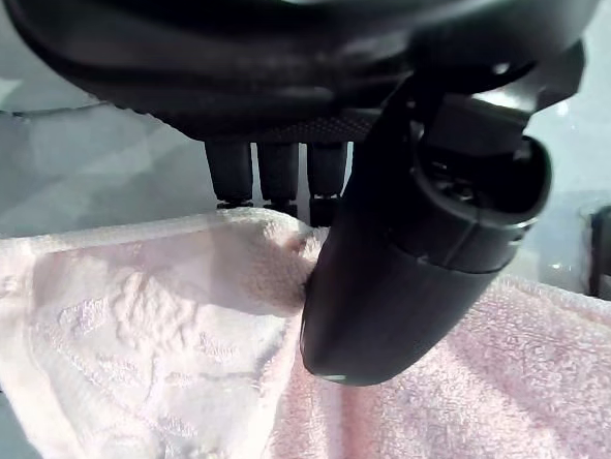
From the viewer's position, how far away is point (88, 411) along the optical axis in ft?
0.428

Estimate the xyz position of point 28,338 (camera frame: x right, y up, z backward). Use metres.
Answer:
(-0.109, -0.043, -0.130)

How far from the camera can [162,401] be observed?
0.126 m

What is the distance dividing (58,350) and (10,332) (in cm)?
2.0

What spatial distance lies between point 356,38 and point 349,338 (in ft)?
0.194

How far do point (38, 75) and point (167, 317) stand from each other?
0.154 metres

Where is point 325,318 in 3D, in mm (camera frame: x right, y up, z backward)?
(5, -22, -75)

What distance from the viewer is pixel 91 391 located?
0.425 ft

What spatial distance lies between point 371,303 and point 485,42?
0.048 m

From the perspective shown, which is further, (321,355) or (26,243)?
(26,243)

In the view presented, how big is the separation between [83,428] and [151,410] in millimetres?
32

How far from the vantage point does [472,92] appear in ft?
0.147

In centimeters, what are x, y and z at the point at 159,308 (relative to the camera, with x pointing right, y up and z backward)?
(-5.5, -3.0, -12.3)

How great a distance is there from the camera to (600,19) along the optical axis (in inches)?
6.32

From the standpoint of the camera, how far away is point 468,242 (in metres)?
0.048

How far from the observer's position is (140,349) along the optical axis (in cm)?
12.5

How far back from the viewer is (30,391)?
0.130m

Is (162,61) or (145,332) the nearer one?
(162,61)

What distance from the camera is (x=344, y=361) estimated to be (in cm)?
7.7

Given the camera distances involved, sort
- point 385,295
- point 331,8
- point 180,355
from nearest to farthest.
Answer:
point 331,8
point 385,295
point 180,355

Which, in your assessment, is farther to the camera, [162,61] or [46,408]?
[46,408]

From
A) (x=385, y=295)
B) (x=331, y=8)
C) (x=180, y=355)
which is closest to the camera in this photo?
(x=331, y=8)
